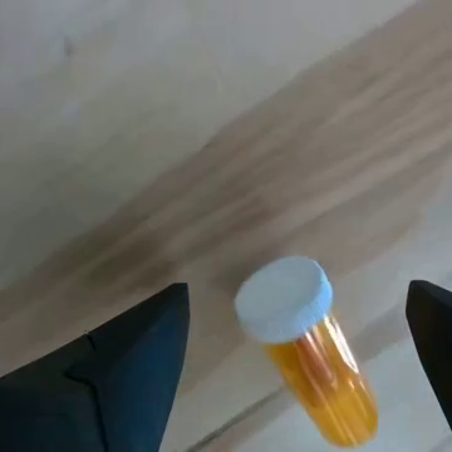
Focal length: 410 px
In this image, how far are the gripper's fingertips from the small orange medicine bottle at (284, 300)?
I'd put it at 0.2 inches.

